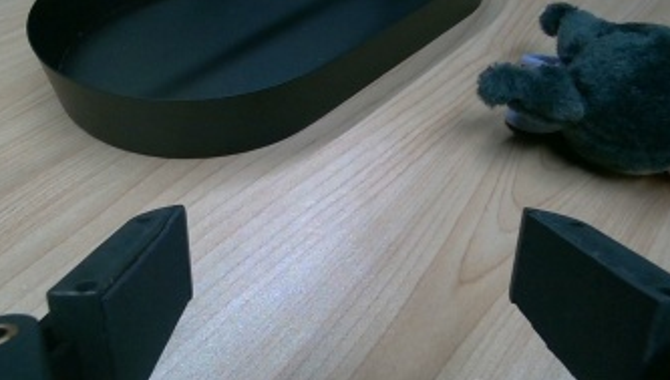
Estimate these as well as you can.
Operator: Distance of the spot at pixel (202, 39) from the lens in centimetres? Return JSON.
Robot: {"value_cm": 24.0}
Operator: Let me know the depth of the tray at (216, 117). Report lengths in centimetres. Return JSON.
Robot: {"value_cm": 17.1}
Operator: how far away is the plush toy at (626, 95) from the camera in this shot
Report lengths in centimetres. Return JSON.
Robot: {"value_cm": 17.2}
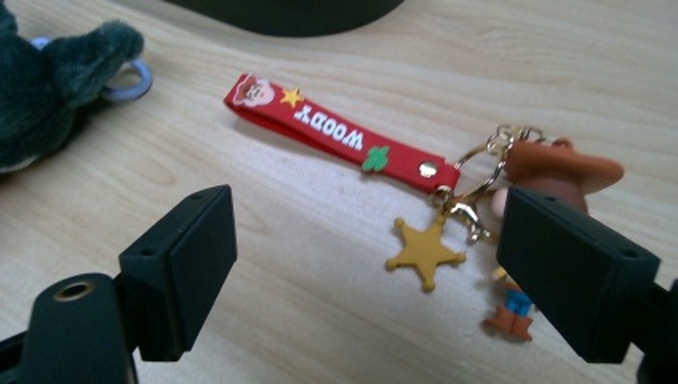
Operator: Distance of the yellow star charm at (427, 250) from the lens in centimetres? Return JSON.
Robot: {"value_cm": 13.5}
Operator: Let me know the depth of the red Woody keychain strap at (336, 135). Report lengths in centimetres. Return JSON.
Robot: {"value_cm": 15.4}
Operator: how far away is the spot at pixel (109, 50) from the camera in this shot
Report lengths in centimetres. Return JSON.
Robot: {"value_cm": 14.8}
